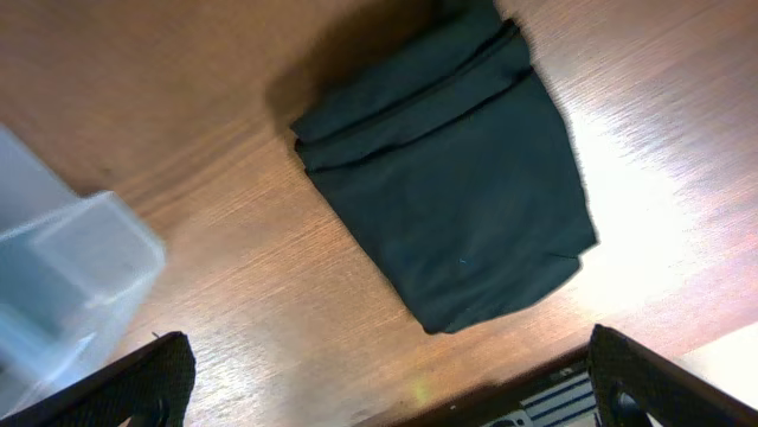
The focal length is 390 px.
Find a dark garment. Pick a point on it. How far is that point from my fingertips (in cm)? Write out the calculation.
Where the fingertips would meet: pixel (374, 353), depth ~ 9.5 cm
Dark garment: pixel (432, 147), depth ~ 26.2 cm
Ahead = object depth - fingertip depth = 26.2 - 9.5 = 16.7 cm
Right of the fingertips ~ 3.9 cm
Down from the fingertips ~ -7.9 cm
Straight-line distance = sqrt(ahead**2 + right**2 + down**2) = sqrt(16.7**2 + 3.9**2 + (-7.9)**2) = 18.9 cm
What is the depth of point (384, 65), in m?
0.241
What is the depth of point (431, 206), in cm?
28.3
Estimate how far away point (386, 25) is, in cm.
25.2
